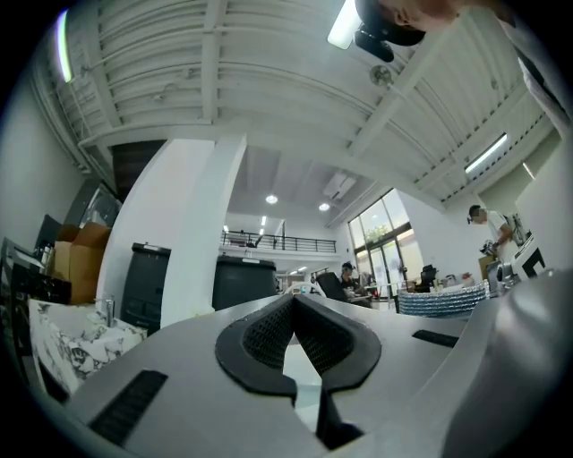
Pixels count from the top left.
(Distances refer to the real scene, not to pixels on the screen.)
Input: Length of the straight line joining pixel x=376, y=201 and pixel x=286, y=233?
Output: approximately 468.0 cm
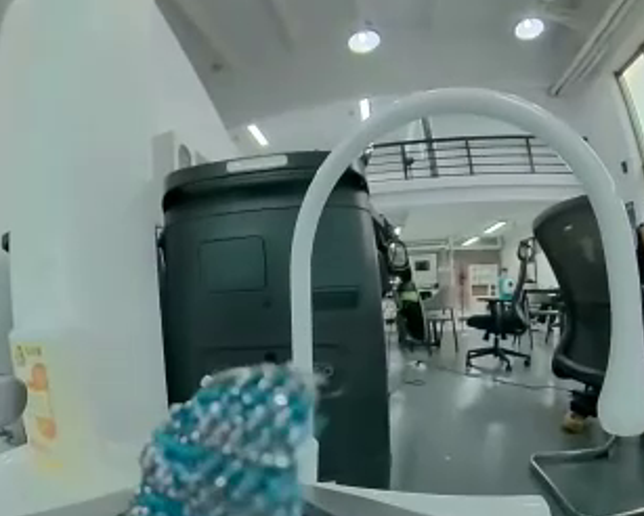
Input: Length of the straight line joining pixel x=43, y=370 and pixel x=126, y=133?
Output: approximately 54.6 cm
